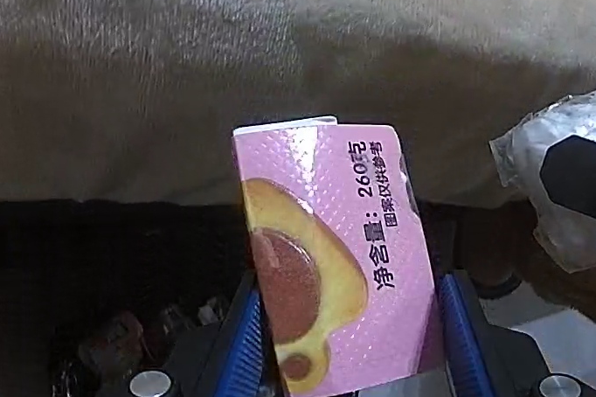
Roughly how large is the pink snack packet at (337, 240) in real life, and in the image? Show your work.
Actual size ≈ 6.0 cm
Edge pixels: (313, 119), (366, 386)
Apparent size = sqrt((366 - 313)^2 + (386 - 119)^2) = 272 px
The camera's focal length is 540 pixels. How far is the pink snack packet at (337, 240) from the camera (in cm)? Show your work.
Distance = focal length * actual size / apparent size = 540 * 6.0 / 272 = 11.9 cm
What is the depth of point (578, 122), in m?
0.146
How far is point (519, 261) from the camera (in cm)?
47.7
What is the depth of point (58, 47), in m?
0.138
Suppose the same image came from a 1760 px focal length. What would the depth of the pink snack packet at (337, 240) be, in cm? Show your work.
Distance = focal length * actual size / apparent size = 1760 * 6.0 / 272 = 38.8 cm
